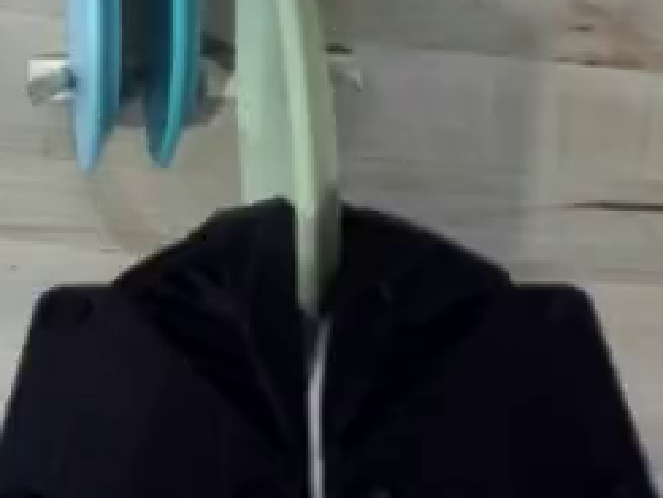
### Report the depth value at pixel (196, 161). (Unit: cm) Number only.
39.5

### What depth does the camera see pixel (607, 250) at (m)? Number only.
0.429

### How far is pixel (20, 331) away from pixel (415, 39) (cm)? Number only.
19.9

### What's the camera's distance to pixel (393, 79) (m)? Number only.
0.397

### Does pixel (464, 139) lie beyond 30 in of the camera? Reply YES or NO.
NO

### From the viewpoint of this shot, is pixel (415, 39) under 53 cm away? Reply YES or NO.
YES

